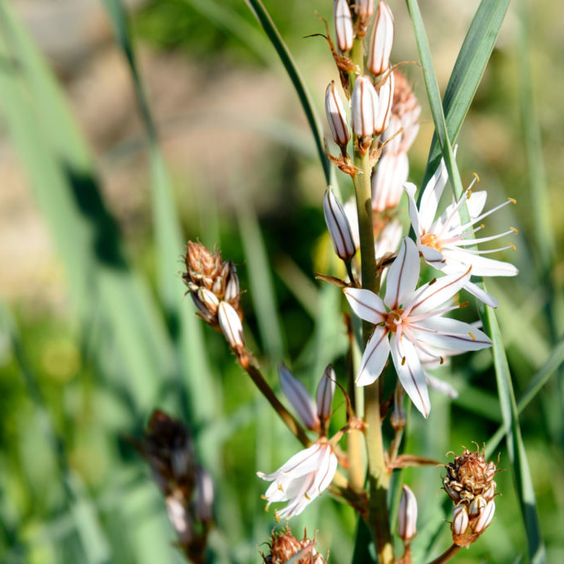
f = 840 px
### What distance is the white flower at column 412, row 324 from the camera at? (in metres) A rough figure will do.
0.20m

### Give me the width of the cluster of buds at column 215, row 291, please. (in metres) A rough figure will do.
0.01m

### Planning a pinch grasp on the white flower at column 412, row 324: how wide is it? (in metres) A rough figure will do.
0.04m

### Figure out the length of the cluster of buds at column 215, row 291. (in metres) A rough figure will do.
0.03m

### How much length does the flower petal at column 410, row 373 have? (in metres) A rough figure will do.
0.02m

